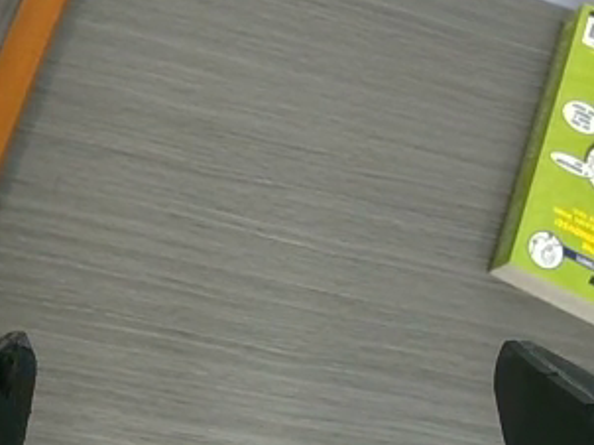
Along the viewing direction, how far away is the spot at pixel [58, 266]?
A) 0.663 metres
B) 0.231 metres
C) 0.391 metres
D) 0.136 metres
C)
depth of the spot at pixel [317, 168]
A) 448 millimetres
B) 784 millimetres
A)
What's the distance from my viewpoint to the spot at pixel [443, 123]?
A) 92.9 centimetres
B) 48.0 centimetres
B)
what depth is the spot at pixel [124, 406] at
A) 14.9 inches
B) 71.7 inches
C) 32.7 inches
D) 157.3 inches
A)
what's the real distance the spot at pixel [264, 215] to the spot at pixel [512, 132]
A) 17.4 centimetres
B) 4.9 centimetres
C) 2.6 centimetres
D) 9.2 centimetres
A)
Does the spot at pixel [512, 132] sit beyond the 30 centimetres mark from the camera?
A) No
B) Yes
B)
